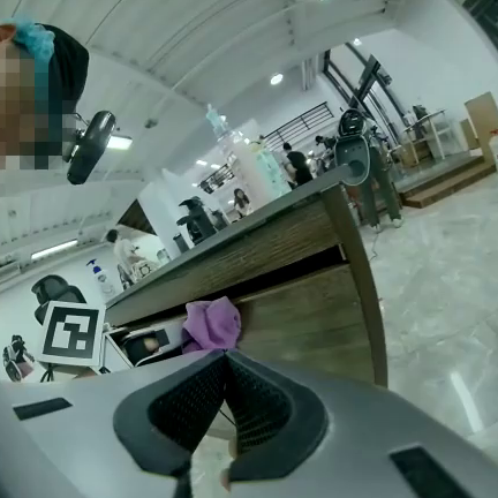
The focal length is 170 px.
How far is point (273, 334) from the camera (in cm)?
22.4
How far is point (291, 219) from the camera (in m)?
0.163
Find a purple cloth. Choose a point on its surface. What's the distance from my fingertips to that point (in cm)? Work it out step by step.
Where the fingertips would meet: at (214, 346), depth ≈ 10.7 cm
Purple cloth: at (212, 325), depth ≈ 21.0 cm
Forward = object depth - fingertip depth = 21.0 - 10.7 = 10.3 cm
Right of the fingertips ≈ -0.9 cm
Down from the fingertips ≈ 2.3 cm
Total distance = √(forward² + right² + down²) = √(10.3² + (-0.9)² + 2.3²) = 10.6 cm
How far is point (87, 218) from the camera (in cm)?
350.6
